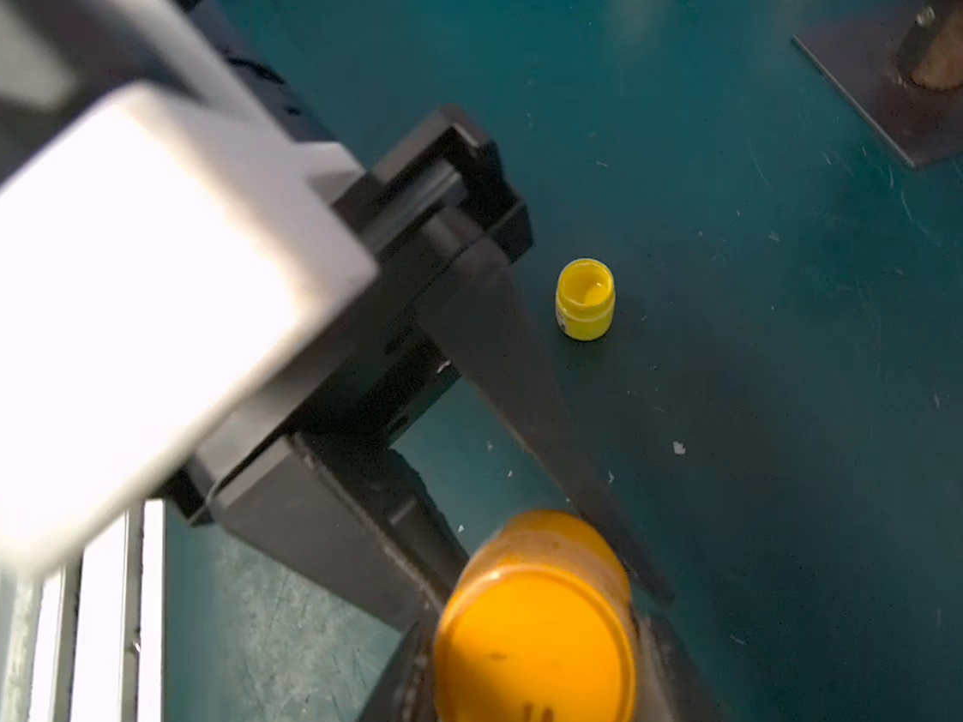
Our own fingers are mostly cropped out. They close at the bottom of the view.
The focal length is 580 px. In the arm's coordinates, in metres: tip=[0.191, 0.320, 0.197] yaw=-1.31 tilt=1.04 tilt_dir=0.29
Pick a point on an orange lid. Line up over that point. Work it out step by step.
Orange lid: pixel (539, 656)
Where the gripper would land: (528, 661)
Offset right in the image ≈ 0.002 m
Offset up in the image ≈ -0.001 m
Image right, in the arm's axes = (cos(yaw), sin(yaw)) = (cos(-1.31), sin(-1.31)) = (0.258, -0.966)
Image up, in the arm's axes = (-sin(yaw), cos(yaw)) = (0.966, 0.258)
Move = offset right * image right + offset up * image up = 0.002 * (0.258, -0.966) + (-0.001) * (0.966, 0.258) = (0.000, -0.002) m
Target = tip + move = (0.191, 0.320) + (0.000, -0.002) = (0.191, 0.318) m
Length of the move = sqrt(0.000^2 + (-0.002)^2) = 0.002 m
Lined up to begin with (within 0.02 m)? 0.002 < 0.02, so yes
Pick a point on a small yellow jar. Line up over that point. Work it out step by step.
Small yellow jar: pixel (584, 298)
Where the gripper would land: (528, 661)
Offset right in the image ≈ 0.023 m
Offset up in the image ≈ 0.180 m
Image right, in the arm's axes = (cos(yaw), sin(yaw)) = (cos(-1.31), sin(-1.31)) = (0.258, -0.966)
Image up, in the arm's axes = (-sin(yaw), cos(yaw)) = (0.966, 0.258)
Move = offset right * image right + offset up * image up = 0.023 * (0.258, -0.966) + 0.180 * (0.966, 0.258) = (0.180, 0.024) m
Target = tip + move = (0.191, 0.320) + (0.180, 0.024) = (0.371, 0.344) m
Length of the move = sqrt(0.180^2 + 0.024^2) = 0.182 m
Lined up to begin with (within 0.02 m)? 0.182 >= 0.02, so no
